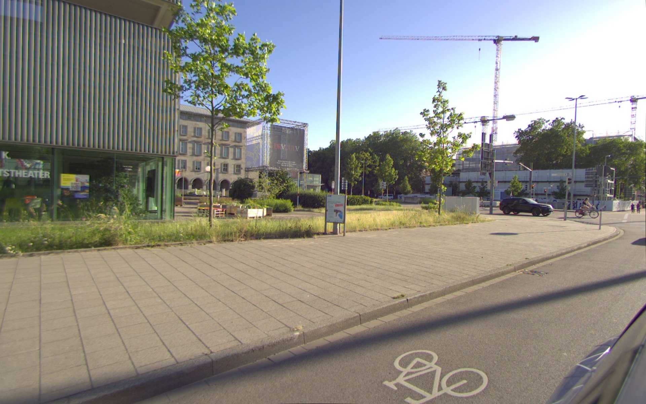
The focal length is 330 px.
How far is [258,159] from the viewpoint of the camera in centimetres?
3519

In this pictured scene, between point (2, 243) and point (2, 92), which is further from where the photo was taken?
point (2, 92)

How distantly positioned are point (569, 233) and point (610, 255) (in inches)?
180

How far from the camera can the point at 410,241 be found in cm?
966

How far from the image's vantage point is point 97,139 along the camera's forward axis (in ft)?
40.1

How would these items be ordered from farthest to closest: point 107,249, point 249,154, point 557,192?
point 557,192 > point 249,154 > point 107,249

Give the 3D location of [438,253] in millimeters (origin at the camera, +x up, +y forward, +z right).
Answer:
(-1275, 7963, 2862)

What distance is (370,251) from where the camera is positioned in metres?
7.95

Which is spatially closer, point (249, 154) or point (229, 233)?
point (229, 233)

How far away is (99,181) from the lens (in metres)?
12.3

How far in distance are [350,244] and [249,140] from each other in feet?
99.8

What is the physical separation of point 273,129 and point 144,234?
27.6m

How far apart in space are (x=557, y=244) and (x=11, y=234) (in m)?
14.5

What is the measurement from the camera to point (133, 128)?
12877 mm

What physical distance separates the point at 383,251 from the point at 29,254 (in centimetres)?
712

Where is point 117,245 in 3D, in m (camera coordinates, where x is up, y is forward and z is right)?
(-0.97, 7.09, -4.27)

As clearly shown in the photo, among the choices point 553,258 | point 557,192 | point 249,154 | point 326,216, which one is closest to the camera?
point 553,258

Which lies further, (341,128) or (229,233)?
(341,128)

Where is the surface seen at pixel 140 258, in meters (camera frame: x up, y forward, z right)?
(-1.09, 6.26, -3.33)

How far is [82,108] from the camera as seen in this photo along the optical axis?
470 inches

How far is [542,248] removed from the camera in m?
9.45

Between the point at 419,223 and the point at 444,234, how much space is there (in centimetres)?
274

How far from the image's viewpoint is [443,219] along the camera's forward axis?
16.1 metres
